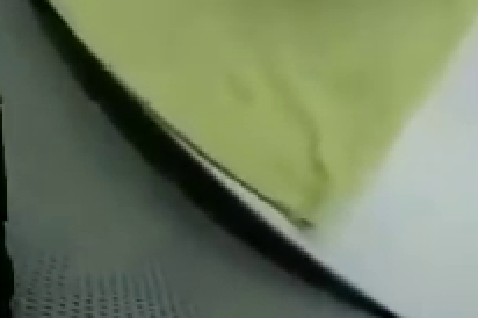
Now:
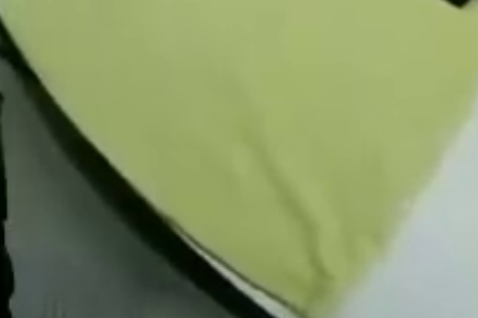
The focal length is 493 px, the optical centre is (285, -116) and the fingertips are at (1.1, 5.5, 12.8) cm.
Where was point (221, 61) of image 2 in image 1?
out of view
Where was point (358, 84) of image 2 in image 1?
[359, 3]
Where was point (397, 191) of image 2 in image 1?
[397, 100]
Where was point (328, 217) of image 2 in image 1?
[329, 120]
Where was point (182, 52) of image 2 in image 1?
out of view
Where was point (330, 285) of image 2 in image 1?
[329, 189]
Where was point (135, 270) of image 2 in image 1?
[143, 187]
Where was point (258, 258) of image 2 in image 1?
[260, 165]
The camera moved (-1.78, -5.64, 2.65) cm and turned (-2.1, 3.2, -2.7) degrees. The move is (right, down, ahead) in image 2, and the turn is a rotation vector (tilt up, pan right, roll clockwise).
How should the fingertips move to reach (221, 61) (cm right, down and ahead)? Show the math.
Same point in image 1: out of view, so can't triangulate
Depth ≈ 29.3 cm
Right of the camera ≈ -4.0 cm
Down from the camera ≈ 11.1 cm
From the fingertips = (right, down, depth) - fingertips = (-4.0, 11.1, 29.3) - (1.1, 5.5, 12.8) = (-5.1, 5.6, 16.5) cm
If I closed now, would that point be between the fingertips? no
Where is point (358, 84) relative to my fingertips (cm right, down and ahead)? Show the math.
Same point in image 1: (359, 3)
Lens distortion: too large to triangulate
Depth ≈ 27.7 cm
Right of the camera ≈ 4.4 cm
Down from the camera ≈ 12.1 cm
From the fingertips = (right, down, depth) - fingertips = (4.4, 12.1, 27.7) - (1.1, 5.5, 12.8) = (3.3, 6.6, 14.9) cm
If I closed now, would that point be between the fingertips? no
